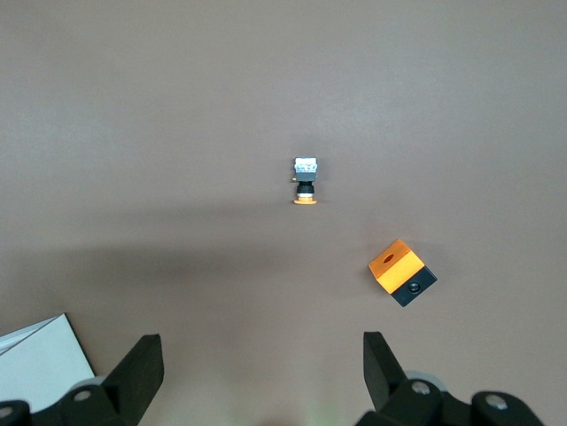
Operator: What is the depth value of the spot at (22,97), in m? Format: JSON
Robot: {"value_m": 0.592}
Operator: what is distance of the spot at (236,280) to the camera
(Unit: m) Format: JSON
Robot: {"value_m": 0.633}
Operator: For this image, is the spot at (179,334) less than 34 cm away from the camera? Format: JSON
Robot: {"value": false}
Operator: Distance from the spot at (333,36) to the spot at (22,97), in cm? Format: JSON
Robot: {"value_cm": 54.3}
